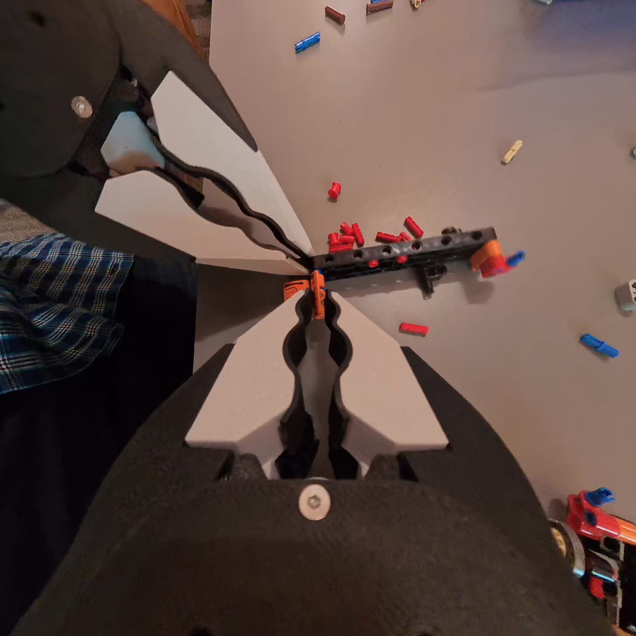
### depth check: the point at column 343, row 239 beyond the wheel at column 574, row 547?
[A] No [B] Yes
[B] Yes

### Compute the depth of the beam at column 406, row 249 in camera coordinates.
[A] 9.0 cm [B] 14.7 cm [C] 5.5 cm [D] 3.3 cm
[B] 14.7 cm

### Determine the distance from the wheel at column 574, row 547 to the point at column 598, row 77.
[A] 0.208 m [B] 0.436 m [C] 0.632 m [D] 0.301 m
[D] 0.301 m

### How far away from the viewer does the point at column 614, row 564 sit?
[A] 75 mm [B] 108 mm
[B] 108 mm

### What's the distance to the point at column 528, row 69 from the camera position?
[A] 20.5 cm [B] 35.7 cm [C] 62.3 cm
[A] 20.5 cm

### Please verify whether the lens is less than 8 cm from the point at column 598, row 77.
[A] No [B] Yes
[A] No

